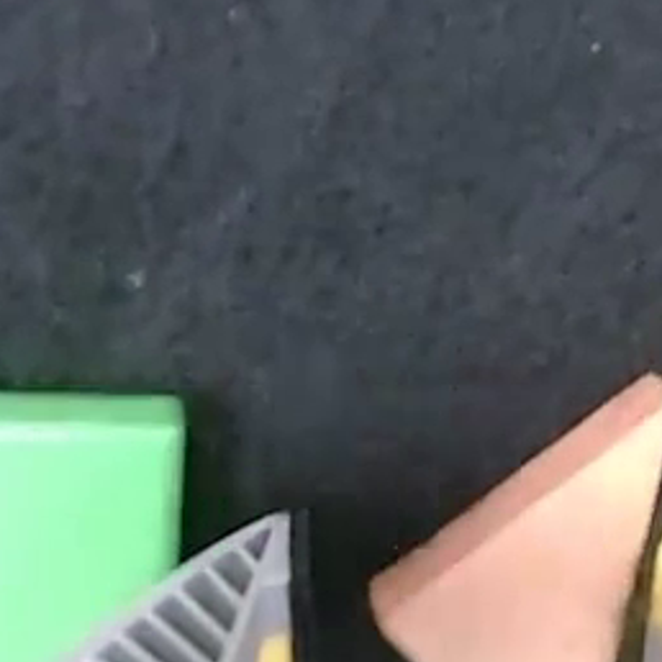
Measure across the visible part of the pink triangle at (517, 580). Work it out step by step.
Real size ≈ 2.2 cm
Opposite edges: (410, 554), (624, 607)
Size in pixels = √((624 - 410)² + (607 - 554)²) = 220 px
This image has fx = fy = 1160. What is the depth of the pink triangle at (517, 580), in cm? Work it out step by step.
Depth = focal length × real size / size in pixels = 1160 × 2.2 / 220 = 11.6 cm
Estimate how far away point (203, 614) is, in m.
0.106
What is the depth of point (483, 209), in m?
0.110
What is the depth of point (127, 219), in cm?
10.7
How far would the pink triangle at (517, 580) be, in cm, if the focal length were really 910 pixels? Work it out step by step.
Depth = focal length × real size / size in pixels = 910 × 2.2 / 220 = 9.1 cm
